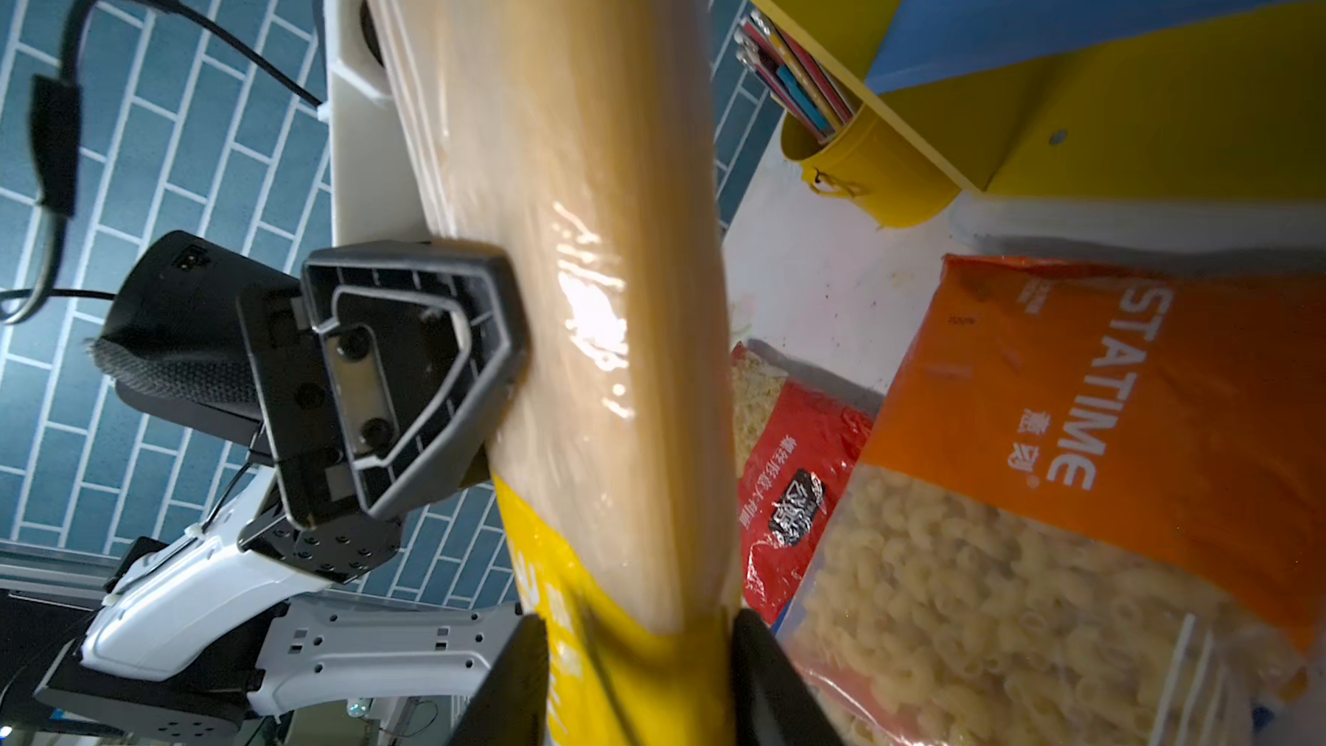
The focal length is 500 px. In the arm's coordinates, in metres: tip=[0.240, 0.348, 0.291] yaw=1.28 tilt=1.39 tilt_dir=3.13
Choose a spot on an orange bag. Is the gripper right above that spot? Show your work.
Orange bag: pixel (1063, 590)
Going straight down, the gripper lands at: (1106, 736)
Gap right in the picture ~ 0.011 m (measured parallel to the ground, though from here the point appears left of the landing spot)
Gap up in the picture ~ 0.043 m
Picture right, in the arm's axes = (cos(yaw), sin(yaw)) = (cos(1.28), sin(1.28)) = (0.287, 0.958)
Picture up, in the arm's axes = (-sin(yaw), cos(yaw)) = (-0.958, 0.287)
Move = gap right * picture right + gap up * picture up = 0.011 * (0.287, 0.958) + 0.043 * (-0.958, 0.287) = (-0.038, 0.023) m
New position = tip + move = (0.240, 0.348) + (-0.038, 0.023) = (0.202, 0.371) m
Length of the move = sqrt((-0.038)**2 + 0.023**2) = 0.044 m
Lined up (within 0.02 m)? 0.044 >= 0.02, so no
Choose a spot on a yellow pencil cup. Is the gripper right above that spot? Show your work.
Yellow pencil cup: pixel (871, 169)
Going straight down, the gripper lands at: (1106, 736)
Gap right in the picture ~ 0.038 m (measured parallel to the ground, though from here the point appears left of the landing spot)
Gap up in the picture ~ 0.311 m
Picture right, in the arm's axes = (cos(yaw), sin(yaw)) = (cos(1.28), sin(1.28)) = (0.287, 0.958)
Picture up, in the arm's axes = (-sin(yaw), cos(yaw)) = (-0.958, 0.287)
Move = gap right * picture right + gap up * picture up = 0.038 * (0.287, 0.958) + 0.311 * (-0.958, 0.287) = (-0.287, 0.126) m
New position = tip + move = (0.240, 0.348) + (-0.287, 0.126) = (-0.047, 0.474) m
Length of the move = sqrt((-0.287)**2 + 0.126**2) = 0.313 m
Lined up (within 0.02 m)? 0.313 >= 0.02, so no
